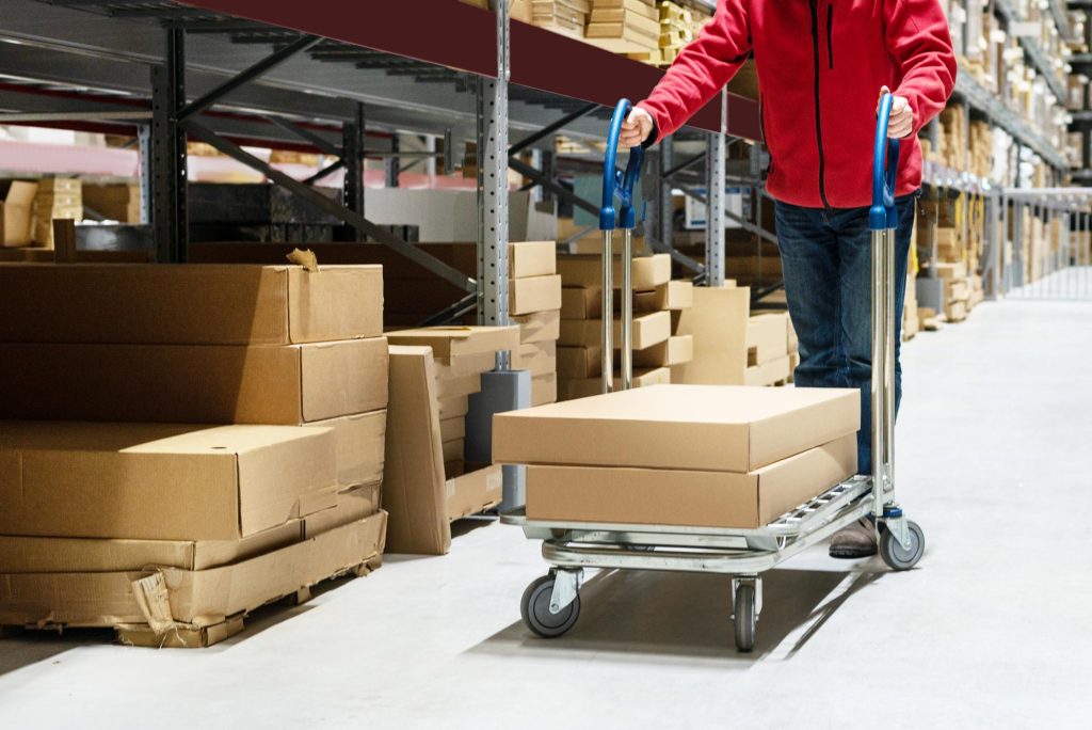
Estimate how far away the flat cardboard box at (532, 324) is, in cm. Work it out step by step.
Endpoints: (510, 318), (559, 311)
Real size: about 17.1 cm
Size in pixels = sqrt((559 - 510)^2 + (318 - 311)^2) = 49 px
Focal length: about 1460 px
Depth = focal length * real size / size in pixels = 1460 * 17.1 / 49 = 509.5 cm
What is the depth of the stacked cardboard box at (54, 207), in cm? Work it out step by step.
Endpoints: (52, 177), (52, 248)
Real size: about 36.0 cm
Size in pixels = 248 - 177 = 71 px
Depth = focal length * real size / size in pixels = 1460 * 36.0 / 71 = 740.3 cm
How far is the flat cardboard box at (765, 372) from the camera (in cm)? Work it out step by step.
Endpoints: (745, 380), (792, 366)
Real size: about 24.7 cm
Size in pixels = sqrt((792 - 745)^2 + (380 - 366)^2) = 49 px
Depth = focal length * real size / size in pixels = 1460 * 24.7 / 49 = 736.0 cm
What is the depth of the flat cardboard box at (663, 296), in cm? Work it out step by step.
Endpoints: (633, 297), (693, 294)
Real size: about 25.2 cm
Size in pixels = sqrt((693 - 633)^2 + (297 - 294)^2) = 60 px
Depth = focal length * real size / size in pixels = 1460 * 25.2 / 60 = 613.2 cm
